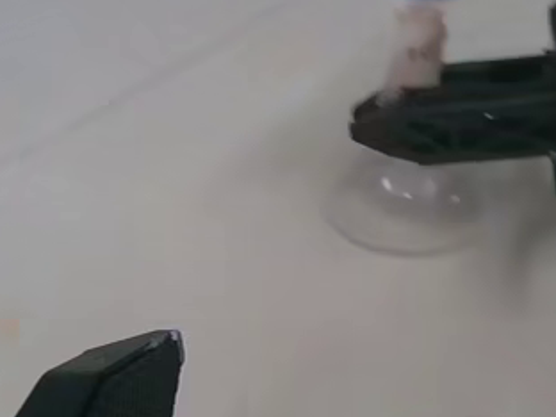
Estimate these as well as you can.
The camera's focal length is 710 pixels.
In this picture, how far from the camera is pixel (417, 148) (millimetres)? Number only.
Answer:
242
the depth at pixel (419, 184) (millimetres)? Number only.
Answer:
282
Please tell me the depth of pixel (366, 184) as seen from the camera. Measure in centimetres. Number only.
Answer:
28
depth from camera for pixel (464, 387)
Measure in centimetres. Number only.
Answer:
20
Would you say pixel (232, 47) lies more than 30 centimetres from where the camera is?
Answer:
yep
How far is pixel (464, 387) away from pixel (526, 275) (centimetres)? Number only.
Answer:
6
